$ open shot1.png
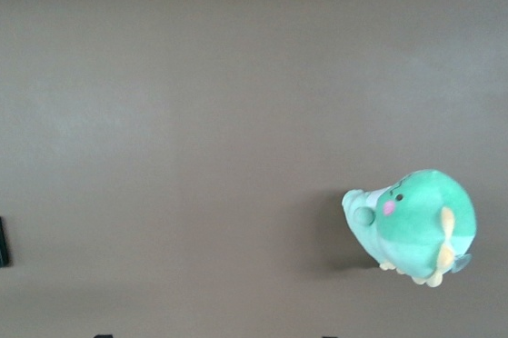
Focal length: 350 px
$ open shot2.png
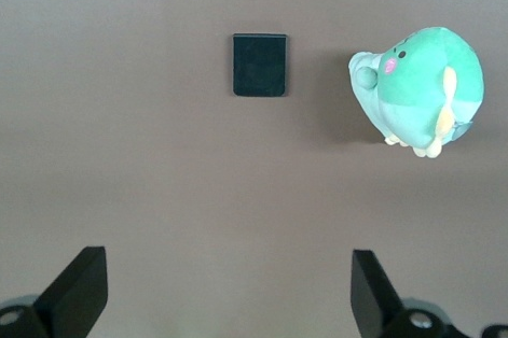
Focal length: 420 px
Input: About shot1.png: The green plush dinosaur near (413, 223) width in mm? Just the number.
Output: 157
